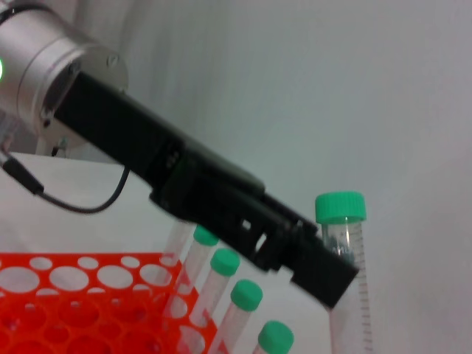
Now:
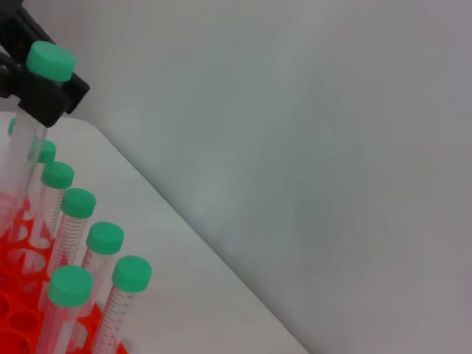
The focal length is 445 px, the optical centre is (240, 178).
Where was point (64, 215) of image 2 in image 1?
[232, 306]
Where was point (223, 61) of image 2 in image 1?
[365, 138]
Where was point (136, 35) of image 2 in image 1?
[272, 102]
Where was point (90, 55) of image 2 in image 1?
[224, 116]
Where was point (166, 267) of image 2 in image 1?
[295, 344]
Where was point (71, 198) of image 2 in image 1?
[241, 290]
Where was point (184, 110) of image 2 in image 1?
[316, 180]
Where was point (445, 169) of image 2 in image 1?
out of view
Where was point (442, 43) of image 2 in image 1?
out of view
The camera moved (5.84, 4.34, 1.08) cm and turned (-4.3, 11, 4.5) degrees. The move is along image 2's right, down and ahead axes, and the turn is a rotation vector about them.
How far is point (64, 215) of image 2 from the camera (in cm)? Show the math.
Match in image 1: (232, 306)
Lens distortion: small
Corrected for the turn = (232, 306) rotated by (4.3, -11, -4.5) degrees = (155, 276)
Disparity in x = 155 − 64 = 91 px
Pixels from centre = 155 − 240 = -85 px
Depth = (focal length × move right − pixels from centre × move ahead) / disparity = (445 × 5.84 − (-85) × 1.08) / 91 = (2598.8 − (-91.8)) / 91 = 2690.6 / 91 = 29.6 cm
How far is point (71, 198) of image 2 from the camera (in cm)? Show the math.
Match in image 1: (241, 290)
Lens distortion: small
Corrected for the turn = (241, 290) rotated by (4.3, -11, -4.5) degrees = (163, 259)
Disparity in x = 163 − 71 = 92 px
Pixels from centre = 163 − 240 = -77 px
Depth = (focal length × move right − pixels from centre × move ahead) / disparity = (445 × 5.84 − (-77) × 1.08) / 92 = (2598.8 − (-83.16)) / 92 = 2681.96 / 92 = 29.2 cm
